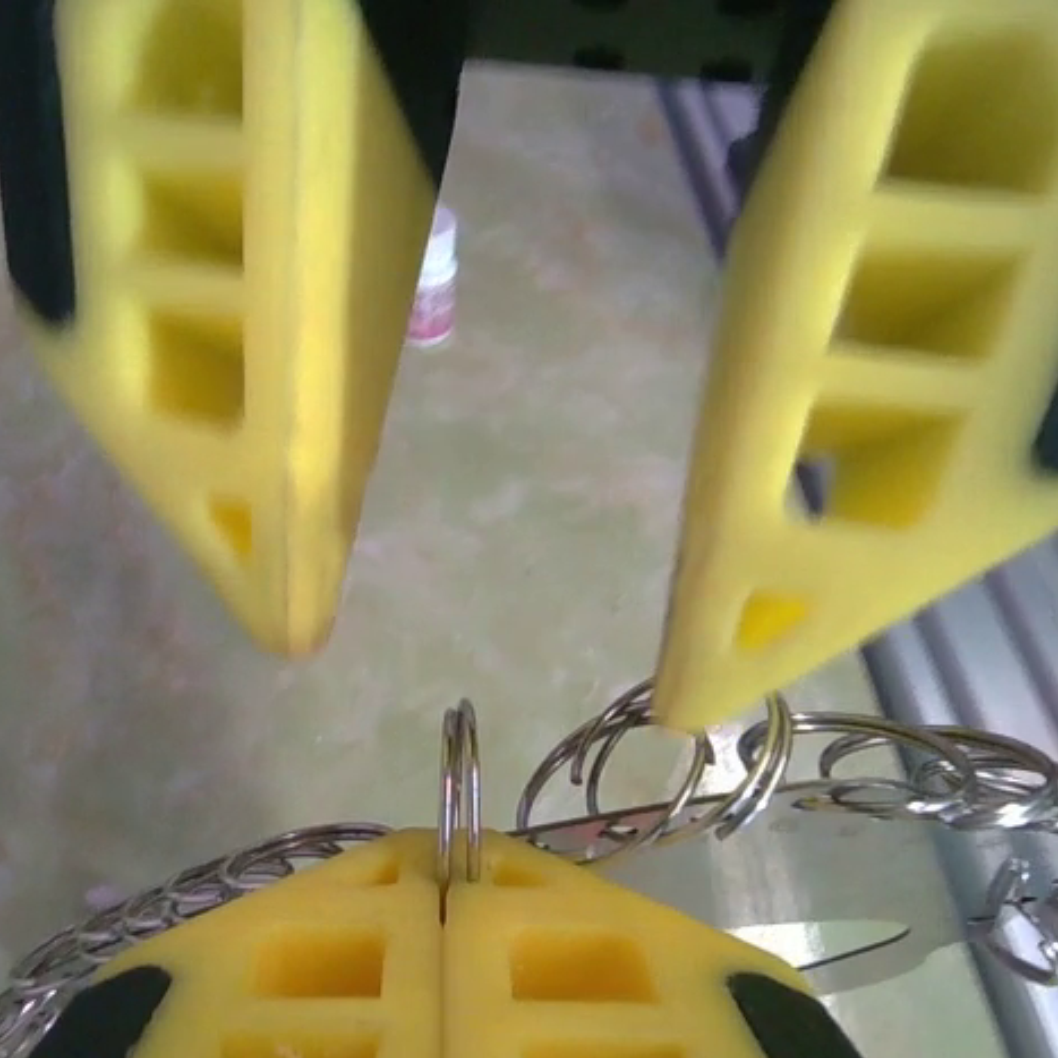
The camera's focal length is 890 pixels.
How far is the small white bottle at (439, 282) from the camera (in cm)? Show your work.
Physical span ~ 5.4 cm
Edges: (427, 348), (453, 217)
Apparent span = sqrt((453 - 427)**2 + (348 - 217)**2) = 134 px
Depth = focal length * physical span / apparent span = 890 * 5.4 / 134 = 35.9 cm
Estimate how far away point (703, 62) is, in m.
0.106
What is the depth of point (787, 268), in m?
0.062
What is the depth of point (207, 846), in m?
0.241
